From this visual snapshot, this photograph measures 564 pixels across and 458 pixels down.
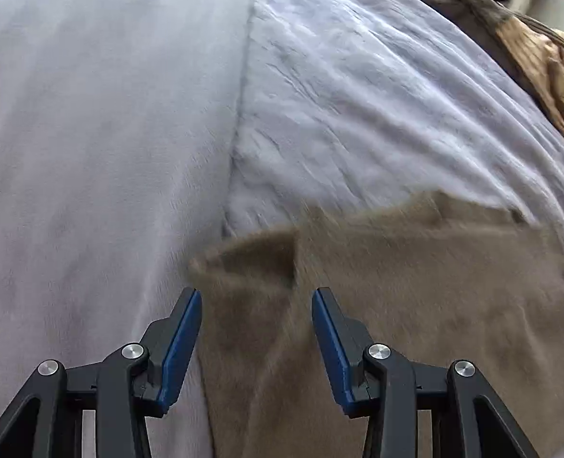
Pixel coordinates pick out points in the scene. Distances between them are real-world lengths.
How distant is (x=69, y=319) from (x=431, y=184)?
272 mm

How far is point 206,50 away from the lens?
8.41 inches

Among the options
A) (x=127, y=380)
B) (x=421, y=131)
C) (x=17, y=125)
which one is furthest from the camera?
(x=421, y=131)

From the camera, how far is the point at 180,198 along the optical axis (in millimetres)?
172

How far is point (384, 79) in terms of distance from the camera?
0.251 metres

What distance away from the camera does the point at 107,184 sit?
155mm

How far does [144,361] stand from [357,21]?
1.291 feet

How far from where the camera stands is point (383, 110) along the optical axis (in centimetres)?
23.4

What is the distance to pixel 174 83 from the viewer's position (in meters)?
0.194

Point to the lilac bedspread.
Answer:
(72, 141)

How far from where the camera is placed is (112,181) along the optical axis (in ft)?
0.513

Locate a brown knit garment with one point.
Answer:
(436, 289)

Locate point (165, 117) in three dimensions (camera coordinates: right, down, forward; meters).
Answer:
(-0.080, -0.077, 0.182)

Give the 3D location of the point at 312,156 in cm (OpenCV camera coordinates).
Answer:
(2.2, -5.1, 20.4)

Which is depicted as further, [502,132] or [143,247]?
[502,132]

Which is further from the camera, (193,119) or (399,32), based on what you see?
(399,32)

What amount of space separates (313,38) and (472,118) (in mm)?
195

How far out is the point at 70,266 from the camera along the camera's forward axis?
0.135m

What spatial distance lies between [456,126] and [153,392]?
12.45 inches
